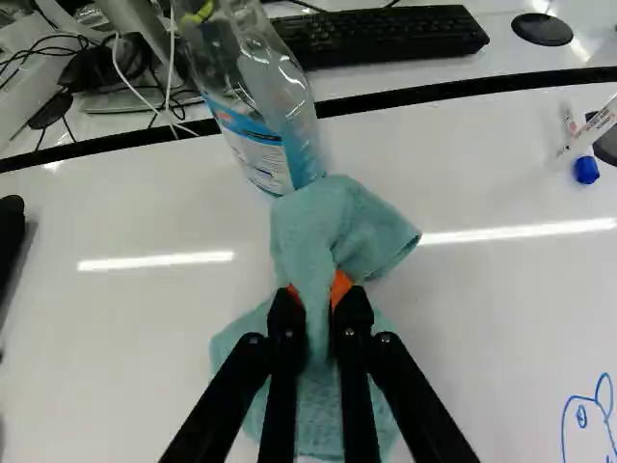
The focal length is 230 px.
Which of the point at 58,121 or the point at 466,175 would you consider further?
the point at 58,121

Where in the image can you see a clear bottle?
[264, 130]

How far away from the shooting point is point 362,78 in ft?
1.09

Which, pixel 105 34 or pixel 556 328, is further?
pixel 105 34

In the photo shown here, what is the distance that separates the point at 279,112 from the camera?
0.553ft

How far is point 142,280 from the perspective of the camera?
0.835ft

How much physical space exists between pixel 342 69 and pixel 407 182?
21.4 centimetres

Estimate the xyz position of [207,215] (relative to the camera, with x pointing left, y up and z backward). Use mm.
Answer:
(131, 29, -277)

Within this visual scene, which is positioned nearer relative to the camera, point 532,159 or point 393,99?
point 532,159

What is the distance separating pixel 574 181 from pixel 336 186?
285mm

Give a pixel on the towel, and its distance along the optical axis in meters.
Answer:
(334, 218), 0.142 meters

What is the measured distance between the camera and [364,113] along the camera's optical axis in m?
0.31

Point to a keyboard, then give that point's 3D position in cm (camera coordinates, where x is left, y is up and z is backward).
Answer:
[380, 33], at (-8.9, 29.1, -32.0)

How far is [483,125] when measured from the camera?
0.28 meters

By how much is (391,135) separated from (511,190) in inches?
5.81

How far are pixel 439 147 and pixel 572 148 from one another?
146mm

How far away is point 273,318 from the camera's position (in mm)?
121

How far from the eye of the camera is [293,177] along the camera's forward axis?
22.0cm

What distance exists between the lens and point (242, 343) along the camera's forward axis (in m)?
0.12

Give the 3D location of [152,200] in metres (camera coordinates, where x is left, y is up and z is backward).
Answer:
(0.211, 0.051, -0.294)
